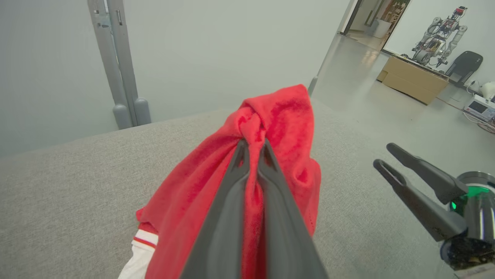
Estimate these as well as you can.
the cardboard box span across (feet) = 1.1
